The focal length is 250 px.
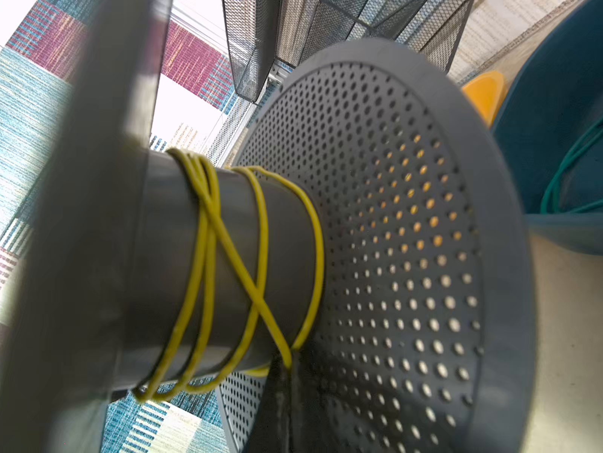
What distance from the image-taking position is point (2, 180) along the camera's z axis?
565 millimetres

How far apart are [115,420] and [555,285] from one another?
840mm

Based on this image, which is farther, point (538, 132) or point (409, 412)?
point (538, 132)

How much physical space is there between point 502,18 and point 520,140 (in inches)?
11.32

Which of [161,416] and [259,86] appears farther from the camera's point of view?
[161,416]

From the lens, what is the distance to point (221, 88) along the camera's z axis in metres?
0.681

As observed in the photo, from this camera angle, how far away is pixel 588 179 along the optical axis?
18.9cm

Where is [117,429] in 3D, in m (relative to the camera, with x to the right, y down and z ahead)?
(-0.442, 0.453, 0.591)

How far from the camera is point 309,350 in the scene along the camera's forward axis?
106 mm

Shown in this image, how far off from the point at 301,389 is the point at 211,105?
73.7 cm

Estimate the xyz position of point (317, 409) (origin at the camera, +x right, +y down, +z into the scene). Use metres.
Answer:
(0.004, 0.045, 0.068)

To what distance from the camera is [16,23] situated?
0.581 meters

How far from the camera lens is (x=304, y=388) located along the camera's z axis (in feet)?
0.245

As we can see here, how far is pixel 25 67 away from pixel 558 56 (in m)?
0.978

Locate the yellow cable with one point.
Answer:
(264, 242)

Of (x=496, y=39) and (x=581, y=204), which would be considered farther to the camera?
(x=496, y=39)

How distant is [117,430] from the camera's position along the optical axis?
0.591 metres

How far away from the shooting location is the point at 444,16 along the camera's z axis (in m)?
0.374
